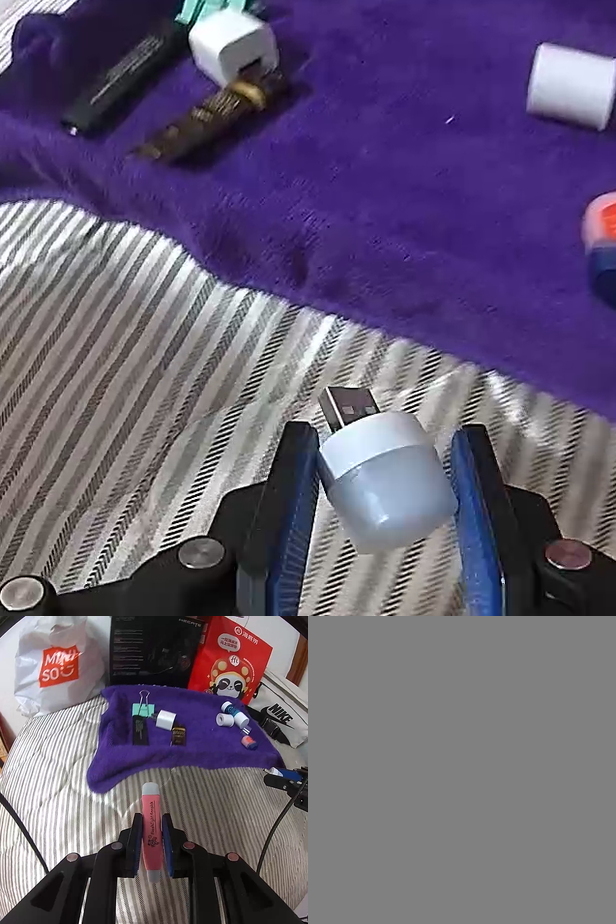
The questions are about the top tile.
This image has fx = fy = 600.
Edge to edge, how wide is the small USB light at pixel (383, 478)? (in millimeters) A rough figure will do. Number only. 22
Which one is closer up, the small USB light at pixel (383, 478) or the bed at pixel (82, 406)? small USB light
